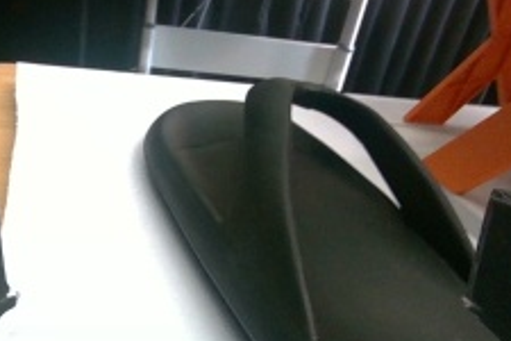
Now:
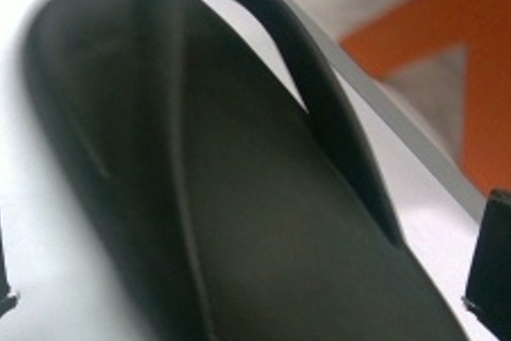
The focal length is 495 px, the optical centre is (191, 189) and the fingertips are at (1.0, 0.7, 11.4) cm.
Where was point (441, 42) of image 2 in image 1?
out of view
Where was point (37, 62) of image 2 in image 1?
[158, 148]
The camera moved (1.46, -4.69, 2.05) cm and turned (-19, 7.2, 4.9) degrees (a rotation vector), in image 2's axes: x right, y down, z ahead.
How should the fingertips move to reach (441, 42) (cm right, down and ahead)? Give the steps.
Match in image 1: out of view, so can't triangulate
Depth by eye ~ 23.1 cm
Right of the camera = (x - centre x) * depth / focal length = (441 - 191) * 23.1 / 495 = 11.7 cm
Down from the camera = (y - centre y) * depth / focal length = (42 - 189) * 23.1 / 495 = -6.9 cm
From the fingertips = (right, down, depth) - fingertips = (11.7, -6.9, 23.1) - (1.0, 0.7, 11.4) = (10.7, -7.6, 11.7) cm
Is that point where the fingertips would close? no
